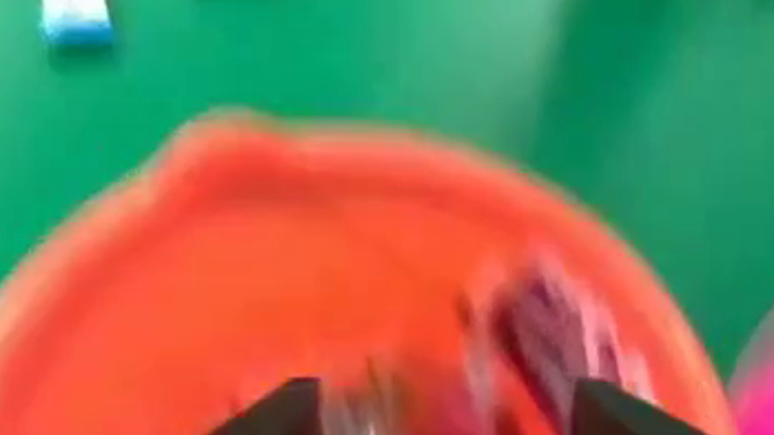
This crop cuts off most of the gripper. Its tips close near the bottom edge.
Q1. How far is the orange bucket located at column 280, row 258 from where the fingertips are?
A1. Approx. 99 mm

